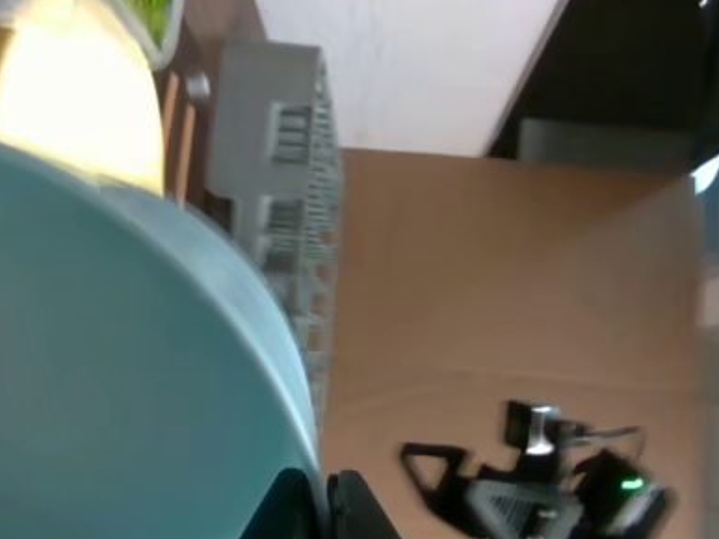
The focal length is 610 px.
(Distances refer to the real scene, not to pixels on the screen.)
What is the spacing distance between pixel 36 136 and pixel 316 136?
0.400 meters

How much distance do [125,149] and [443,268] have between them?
863 millimetres

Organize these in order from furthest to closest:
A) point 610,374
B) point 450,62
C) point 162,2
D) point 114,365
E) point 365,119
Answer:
point 610,374 > point 365,119 > point 450,62 > point 162,2 > point 114,365

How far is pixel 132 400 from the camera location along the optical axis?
0.134 metres

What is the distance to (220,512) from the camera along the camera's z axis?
0.128m

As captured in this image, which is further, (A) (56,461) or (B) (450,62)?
(B) (450,62)

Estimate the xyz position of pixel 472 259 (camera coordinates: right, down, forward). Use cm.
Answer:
(20.9, -1.8, 115.1)

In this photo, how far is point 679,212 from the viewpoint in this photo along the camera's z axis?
1.147 m

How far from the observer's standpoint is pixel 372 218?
3.814 ft

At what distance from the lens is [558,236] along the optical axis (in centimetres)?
115.4

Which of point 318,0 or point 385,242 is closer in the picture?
point 318,0

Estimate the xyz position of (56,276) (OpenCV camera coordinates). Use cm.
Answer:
(-6.8, 0.1, 13.0)

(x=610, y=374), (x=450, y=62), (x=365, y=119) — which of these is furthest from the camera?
(x=610, y=374)

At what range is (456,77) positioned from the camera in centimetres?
88.6

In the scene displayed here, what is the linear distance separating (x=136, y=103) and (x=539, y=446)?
0.398 metres

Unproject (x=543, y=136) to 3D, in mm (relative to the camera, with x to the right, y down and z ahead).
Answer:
(391, -285, 1336)

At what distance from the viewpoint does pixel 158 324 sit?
129 millimetres

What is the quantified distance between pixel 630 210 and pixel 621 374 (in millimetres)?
300

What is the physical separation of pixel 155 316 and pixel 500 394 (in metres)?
1.059

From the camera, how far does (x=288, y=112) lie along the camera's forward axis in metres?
0.599

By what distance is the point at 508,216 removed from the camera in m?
1.160

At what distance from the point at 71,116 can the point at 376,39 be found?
0.578 m

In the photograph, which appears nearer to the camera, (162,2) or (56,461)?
(56,461)
